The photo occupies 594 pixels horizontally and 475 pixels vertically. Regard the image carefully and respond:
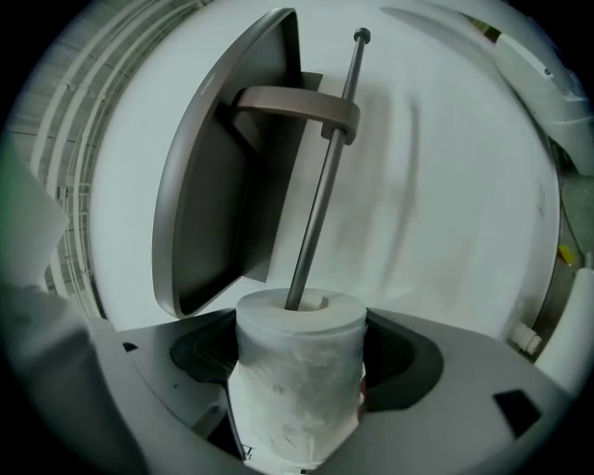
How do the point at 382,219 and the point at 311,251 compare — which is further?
the point at 382,219

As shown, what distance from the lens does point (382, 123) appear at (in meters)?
0.12

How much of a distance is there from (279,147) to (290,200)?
0.199 feet

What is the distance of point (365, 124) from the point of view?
123 mm

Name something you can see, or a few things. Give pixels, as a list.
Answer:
- full white toilet paper roll (297,390)

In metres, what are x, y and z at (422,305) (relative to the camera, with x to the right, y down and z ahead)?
(0.165, 0.090, 0.140)

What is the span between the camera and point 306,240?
2.55 inches

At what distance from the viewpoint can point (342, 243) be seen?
0.14 metres

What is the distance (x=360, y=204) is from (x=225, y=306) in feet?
0.73

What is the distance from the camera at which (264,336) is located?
0.167 ft

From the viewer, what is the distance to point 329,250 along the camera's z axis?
0.478 feet

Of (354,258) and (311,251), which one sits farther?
(354,258)

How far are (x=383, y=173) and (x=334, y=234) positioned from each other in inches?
3.34

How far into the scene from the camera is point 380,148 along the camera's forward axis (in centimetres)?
12.5

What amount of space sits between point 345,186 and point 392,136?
8.6cm

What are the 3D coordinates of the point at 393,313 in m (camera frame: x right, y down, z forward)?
(0.122, 0.096, 0.147)

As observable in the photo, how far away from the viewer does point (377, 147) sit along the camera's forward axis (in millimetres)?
125
